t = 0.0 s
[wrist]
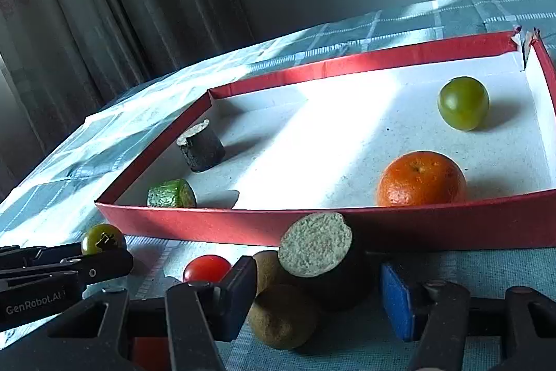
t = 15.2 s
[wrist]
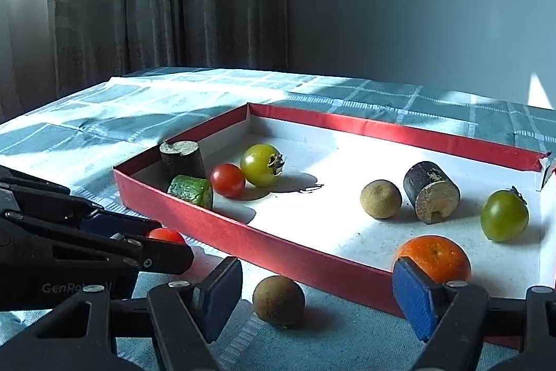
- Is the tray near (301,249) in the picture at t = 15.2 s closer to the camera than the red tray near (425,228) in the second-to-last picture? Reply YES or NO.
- NO
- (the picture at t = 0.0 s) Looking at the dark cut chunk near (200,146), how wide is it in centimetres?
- 3.3 centimetres
